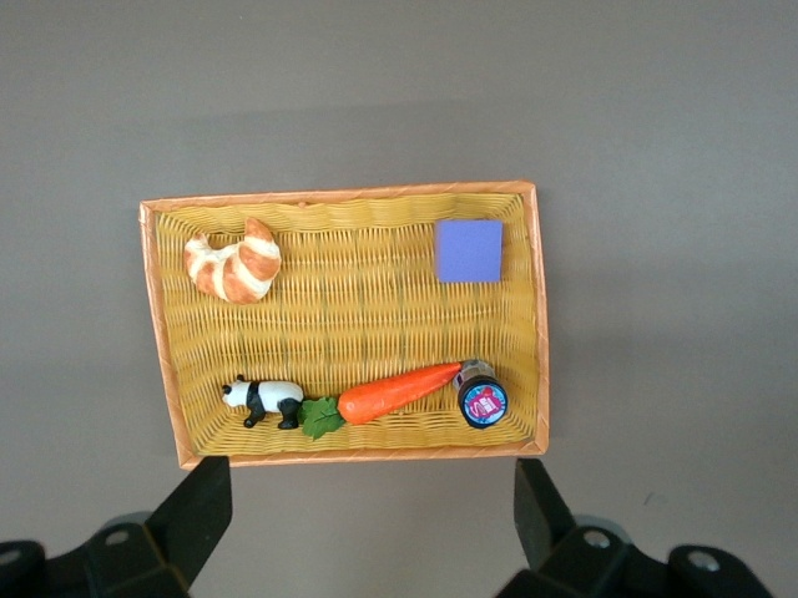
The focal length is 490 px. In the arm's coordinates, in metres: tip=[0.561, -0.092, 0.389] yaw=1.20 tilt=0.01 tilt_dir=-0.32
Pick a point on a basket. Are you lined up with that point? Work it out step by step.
Basket: pixel (355, 310)
Spot straight below the gripper: (394, 324)
Gap right in the image: about -0.043 m
Gap up in the image: about 0.017 m
Image right, in the arm's axes = (cos(yaw), sin(yaw)) = (cos(1.20), sin(1.20)) = (0.362, 0.932)
Image up, in the arm's axes = (-sin(yaw), cos(yaw)) = (-0.932, 0.362)
Move = gap right * image right + gap up * image up = -0.043 * (0.362, 0.932) + 0.017 * (-0.932, 0.362) = (-0.031, -0.034) m
Target = tip + move = (0.561, -0.092) + (-0.031, -0.034) = (0.530, -0.126) m
Distance to move = sqrt((-0.031)^2 + (-0.034)^2) = 0.046 m
Lined up (within 0.02 m)? 0.046 >= 0.02, so no
